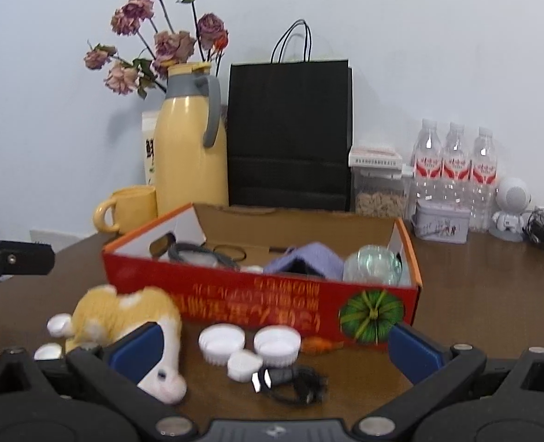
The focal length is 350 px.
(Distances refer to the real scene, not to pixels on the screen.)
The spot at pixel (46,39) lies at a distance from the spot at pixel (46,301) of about 107.6 cm.
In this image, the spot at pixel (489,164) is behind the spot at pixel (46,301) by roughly 23.0 cm.
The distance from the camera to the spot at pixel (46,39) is 92.2 cm.
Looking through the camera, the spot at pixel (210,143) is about 57.5 cm away.
